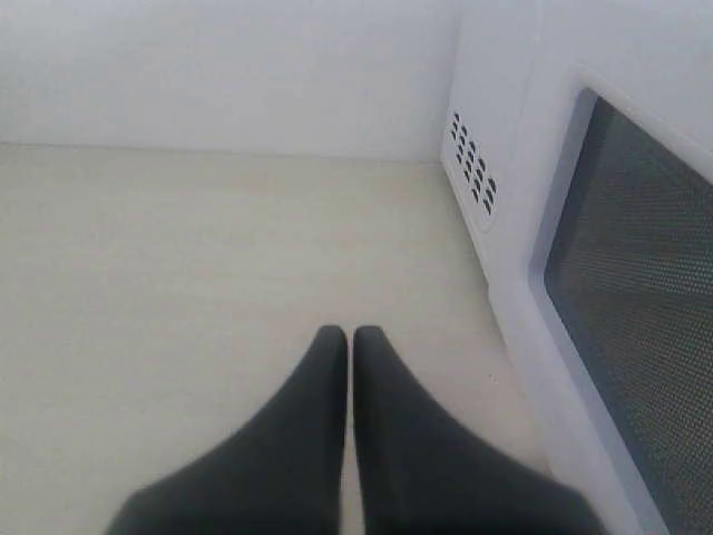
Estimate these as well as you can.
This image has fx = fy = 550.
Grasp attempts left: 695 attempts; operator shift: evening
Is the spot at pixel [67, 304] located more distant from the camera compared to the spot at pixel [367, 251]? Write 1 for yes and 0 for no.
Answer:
0
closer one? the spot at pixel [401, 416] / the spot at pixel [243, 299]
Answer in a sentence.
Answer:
Checking the spot at pixel [401, 416] against the spot at pixel [243, 299], the one with less depth is the spot at pixel [401, 416].
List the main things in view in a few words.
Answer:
Dark gripper fingers, white appliance-like object, pale surface, white wall
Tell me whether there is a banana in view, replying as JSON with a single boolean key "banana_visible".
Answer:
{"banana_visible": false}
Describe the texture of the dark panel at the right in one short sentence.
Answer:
It has a fine, mesh-like pattern of tiny dots.
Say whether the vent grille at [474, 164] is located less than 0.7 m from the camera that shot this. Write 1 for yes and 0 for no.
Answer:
1
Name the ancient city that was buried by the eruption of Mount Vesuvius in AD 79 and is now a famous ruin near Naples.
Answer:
The city was Pompeii.
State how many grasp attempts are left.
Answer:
695 attempts
